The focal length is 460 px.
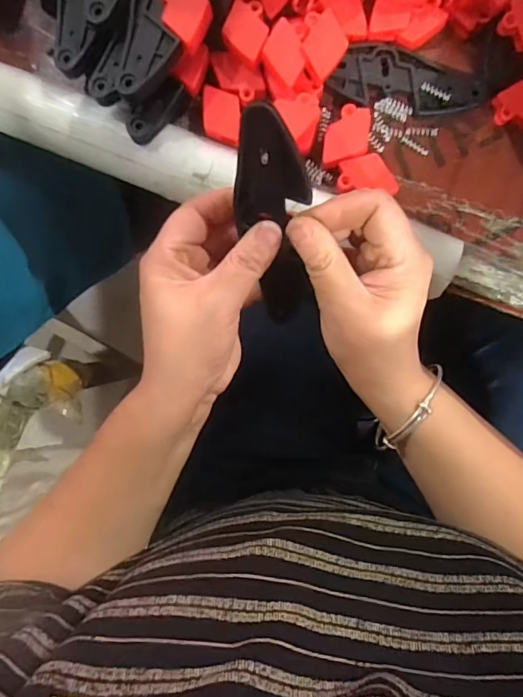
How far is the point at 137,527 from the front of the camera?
296mm

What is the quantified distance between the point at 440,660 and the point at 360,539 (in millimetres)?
59

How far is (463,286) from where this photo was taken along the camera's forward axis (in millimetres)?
333

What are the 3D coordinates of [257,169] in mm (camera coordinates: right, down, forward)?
(-2, -92, 239)

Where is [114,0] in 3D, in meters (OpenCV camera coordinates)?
(-0.095, -0.225, 0.300)

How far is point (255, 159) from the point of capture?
0.774 ft

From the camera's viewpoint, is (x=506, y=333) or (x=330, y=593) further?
(x=506, y=333)

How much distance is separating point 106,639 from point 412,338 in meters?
0.21

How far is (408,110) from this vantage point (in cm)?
32.9

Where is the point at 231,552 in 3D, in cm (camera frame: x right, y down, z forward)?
(-1.4, 9.7, 22.0)

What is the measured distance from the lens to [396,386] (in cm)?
26.7

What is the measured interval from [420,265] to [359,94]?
0.16 metres

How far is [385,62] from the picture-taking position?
32.2cm

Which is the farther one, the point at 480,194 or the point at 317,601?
the point at 480,194

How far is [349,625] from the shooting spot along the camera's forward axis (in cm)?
21.5

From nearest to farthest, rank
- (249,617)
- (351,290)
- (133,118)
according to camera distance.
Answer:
(249,617) → (351,290) → (133,118)

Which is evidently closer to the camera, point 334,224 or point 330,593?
point 330,593

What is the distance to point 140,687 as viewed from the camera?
0.565 feet

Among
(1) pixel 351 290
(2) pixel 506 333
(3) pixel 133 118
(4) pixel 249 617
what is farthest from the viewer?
(2) pixel 506 333

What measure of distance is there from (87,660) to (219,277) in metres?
0.18

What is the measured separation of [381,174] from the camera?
322 millimetres

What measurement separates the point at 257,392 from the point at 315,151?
0.762ft

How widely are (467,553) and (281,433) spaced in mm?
242
